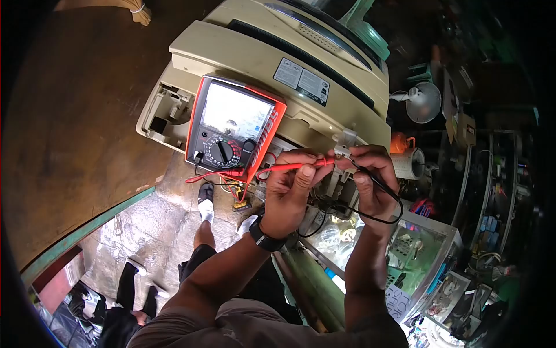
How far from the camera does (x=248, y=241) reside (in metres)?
0.28

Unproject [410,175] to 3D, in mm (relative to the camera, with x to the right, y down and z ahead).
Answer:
(1178, 35, 1194)

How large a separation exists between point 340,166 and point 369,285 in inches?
10.66

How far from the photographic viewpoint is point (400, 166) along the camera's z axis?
1.30 meters

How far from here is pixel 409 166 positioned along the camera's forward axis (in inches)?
46.41

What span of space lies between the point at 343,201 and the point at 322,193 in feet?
0.19

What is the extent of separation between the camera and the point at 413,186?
55.70 inches

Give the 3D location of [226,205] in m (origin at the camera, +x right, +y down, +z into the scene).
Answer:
(-0.324, 0.239, 1.203)

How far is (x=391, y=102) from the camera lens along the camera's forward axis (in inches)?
54.08

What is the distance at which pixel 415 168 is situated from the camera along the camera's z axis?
1.22m

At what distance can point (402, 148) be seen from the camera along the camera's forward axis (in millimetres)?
1217

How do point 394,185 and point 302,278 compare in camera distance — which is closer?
point 394,185

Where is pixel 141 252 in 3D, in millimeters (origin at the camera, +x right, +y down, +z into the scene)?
(-1315, 811, 1273)

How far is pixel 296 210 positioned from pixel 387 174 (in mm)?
136

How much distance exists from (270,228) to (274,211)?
3.1cm

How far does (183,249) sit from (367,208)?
1453mm

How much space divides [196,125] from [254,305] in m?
0.45

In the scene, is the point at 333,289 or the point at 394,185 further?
the point at 333,289

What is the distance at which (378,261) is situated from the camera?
11.13 inches

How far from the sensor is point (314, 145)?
0.33m
